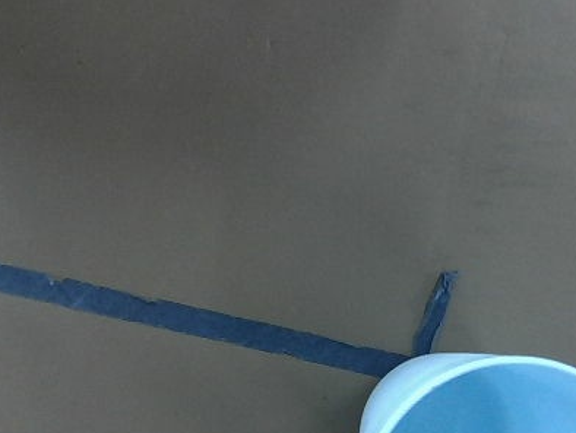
Q1. Distance of point (104, 247) relative to point (524, 294), in mm? Number only.
A1. 151

Q2. Distance of point (73, 75) relative to point (525, 40), in mm? Number only.
A2. 162

Q3. Distance of point (126, 246) relative to point (389, 345), in mm? Number only.
A3. 100

Q4. Looking at this photo, what's the depth of point (126, 246), in mm? Number only.
A4. 242

Q5. Depth estimate for point (104, 247), please. Use mm. Number only.
A5. 242

Q6. From this vantage point, how far off is point (389, 345), in mm? Number only.
A6. 240

